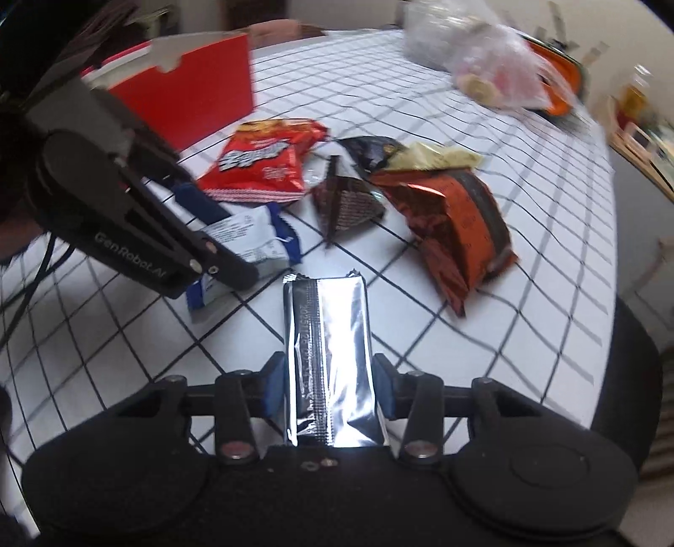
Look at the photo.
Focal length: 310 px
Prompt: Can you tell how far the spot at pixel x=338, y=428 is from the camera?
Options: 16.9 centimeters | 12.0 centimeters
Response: 12.0 centimeters

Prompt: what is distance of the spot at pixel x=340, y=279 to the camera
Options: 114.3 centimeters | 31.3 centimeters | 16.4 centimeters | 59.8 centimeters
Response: 16.4 centimeters

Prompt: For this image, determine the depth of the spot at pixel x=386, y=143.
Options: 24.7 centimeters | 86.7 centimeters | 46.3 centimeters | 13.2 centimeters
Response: 24.7 centimeters

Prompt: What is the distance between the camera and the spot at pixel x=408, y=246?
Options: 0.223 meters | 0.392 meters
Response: 0.223 meters

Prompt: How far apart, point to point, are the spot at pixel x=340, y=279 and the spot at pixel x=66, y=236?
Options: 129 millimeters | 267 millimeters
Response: 129 millimeters

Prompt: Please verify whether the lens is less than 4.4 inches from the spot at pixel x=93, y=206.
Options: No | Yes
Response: Yes

